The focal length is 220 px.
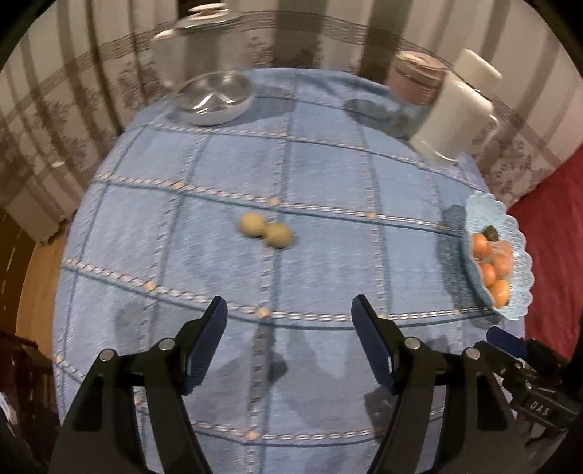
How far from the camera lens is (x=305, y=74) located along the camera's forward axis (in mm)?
368

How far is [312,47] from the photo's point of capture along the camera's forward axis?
1.240ft

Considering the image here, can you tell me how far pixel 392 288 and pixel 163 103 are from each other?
1.719ft

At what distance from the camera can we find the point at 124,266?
8.01 inches

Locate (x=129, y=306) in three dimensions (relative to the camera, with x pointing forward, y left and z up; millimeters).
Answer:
(188, 173, -71)

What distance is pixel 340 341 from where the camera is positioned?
207 mm

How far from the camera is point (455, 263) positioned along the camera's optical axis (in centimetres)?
26.2

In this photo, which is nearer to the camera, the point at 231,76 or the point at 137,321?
the point at 137,321

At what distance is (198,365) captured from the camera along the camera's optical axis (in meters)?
0.073

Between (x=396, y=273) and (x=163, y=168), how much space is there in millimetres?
334

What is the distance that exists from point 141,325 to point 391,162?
0.413 meters

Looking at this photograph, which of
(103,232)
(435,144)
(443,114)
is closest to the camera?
(103,232)

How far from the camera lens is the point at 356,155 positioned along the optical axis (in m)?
0.319

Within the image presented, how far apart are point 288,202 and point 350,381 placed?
215 millimetres

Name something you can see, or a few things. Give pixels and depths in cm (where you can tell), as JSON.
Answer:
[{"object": "white thermos jug", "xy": [457, 113], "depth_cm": 25.3}, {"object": "metal lid", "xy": [213, 97], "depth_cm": 31.8}, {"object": "pink-lidded glass jar", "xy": [415, 80]}]

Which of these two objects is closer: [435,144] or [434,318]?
[434,318]

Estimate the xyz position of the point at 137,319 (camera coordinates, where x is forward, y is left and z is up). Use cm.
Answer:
(18.6, 16.1, -8.3)

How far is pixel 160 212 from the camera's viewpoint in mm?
237
